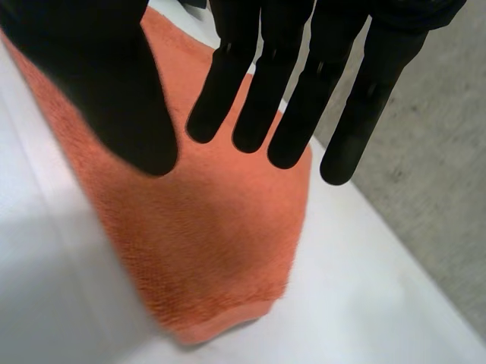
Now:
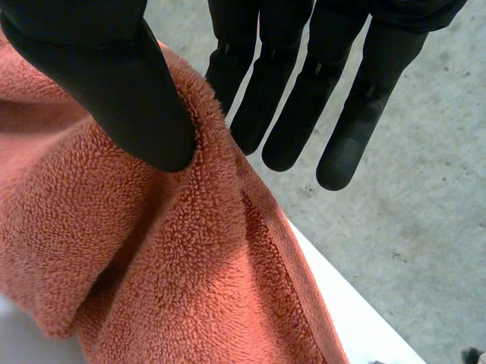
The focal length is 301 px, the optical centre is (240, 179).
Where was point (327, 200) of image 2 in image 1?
[419, 187]
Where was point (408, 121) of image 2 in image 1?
out of view
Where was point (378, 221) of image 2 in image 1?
[483, 217]
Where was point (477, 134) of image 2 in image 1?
out of view
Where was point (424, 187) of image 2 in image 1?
out of view
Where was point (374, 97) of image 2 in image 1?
on the gripper
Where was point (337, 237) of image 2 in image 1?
[426, 230]
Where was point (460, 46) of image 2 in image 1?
out of view
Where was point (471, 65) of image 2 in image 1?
out of view
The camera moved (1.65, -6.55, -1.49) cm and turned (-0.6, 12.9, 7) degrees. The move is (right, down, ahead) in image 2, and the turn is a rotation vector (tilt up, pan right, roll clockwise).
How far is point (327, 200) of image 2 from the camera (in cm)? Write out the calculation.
In image 1: (419, 187)
Lens distortion: small
With the camera's turn undone = (419, 187) rotated by (0.6, -12.9, -7) degrees = (337, 167)
Disparity in y = 167 - 200 = -33 px
Pixels from centre = 167 - 179 = -12 px
Depth = (focal length * move down - pixels from centre * move ahead) / disparity = (301 * (-6.55) - (-12) * (-1.49)) / (-33) = (-1971.55 - 17.88) / (-33) = -1989.43 / (-33) = 60.3 cm
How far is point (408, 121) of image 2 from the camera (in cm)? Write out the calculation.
In image 1: out of view, so can't triangulate
Depth by eye ≈ 53.2 cm
